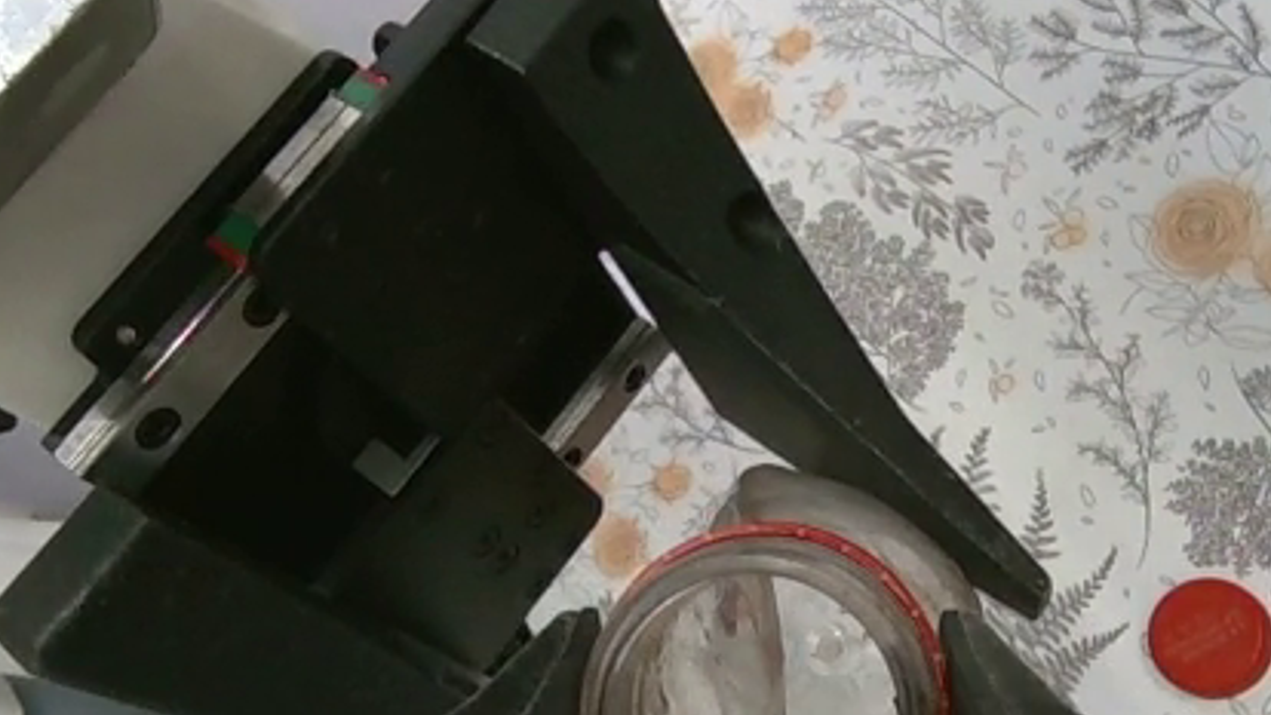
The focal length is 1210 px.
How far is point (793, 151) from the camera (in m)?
0.565
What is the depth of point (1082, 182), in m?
0.481
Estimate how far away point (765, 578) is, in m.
0.136
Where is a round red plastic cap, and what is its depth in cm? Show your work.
Location: (1211, 636)
Endpoints: (1167, 594), (1256, 683)
Apparent size = √((1256 - 1167)² + (683 - 594)²) = 126 px
True size ≈ 4.0 cm
Distance from the camera = focal length · true size / apparent size = 1210 · 4.0 / 126 = 38.4 cm
